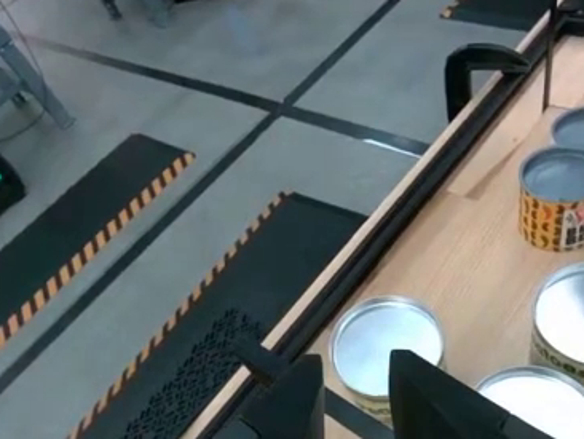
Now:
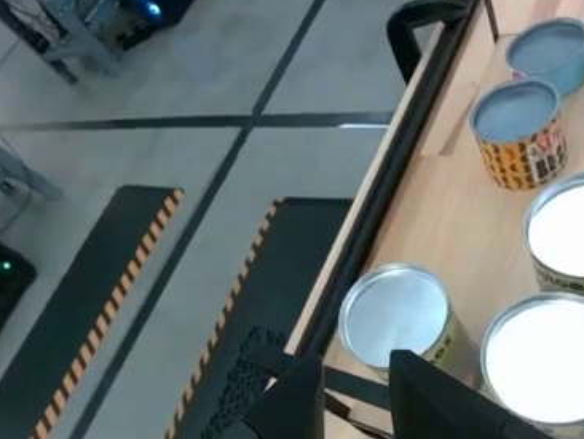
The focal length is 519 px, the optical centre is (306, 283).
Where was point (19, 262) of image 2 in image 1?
[11, 178]
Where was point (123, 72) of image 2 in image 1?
[169, 24]
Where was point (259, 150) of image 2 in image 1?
[280, 139]
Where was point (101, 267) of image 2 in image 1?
[91, 206]
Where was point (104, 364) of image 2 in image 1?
[68, 302]
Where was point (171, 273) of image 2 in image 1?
[160, 233]
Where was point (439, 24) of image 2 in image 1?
[497, 73]
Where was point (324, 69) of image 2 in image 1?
[365, 81]
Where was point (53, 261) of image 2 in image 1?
[45, 186]
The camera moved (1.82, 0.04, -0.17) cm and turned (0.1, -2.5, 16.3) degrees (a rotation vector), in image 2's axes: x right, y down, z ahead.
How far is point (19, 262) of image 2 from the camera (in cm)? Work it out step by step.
In image 1: (11, 178)
Lens distortion: small
Corrected for the turn = (11, 178) rotated by (-0.1, 2.5, -16.3) degrees = (23, 263)
Shift in x = 23 - 19 = 4 px, too small to triangulate
Depth by eye ≈ 251.0 cm
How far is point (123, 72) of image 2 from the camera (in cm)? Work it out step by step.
In image 1: (169, 24)
Lens distortion: small
Corrected for the turn = (169, 24) rotated by (-0.1, 2.5, -16.3) degrees = (127, 74)
Shift in x = 127 - 123 = 4 px, too small to triangulate
Depth by eye ≈ 317.2 cm
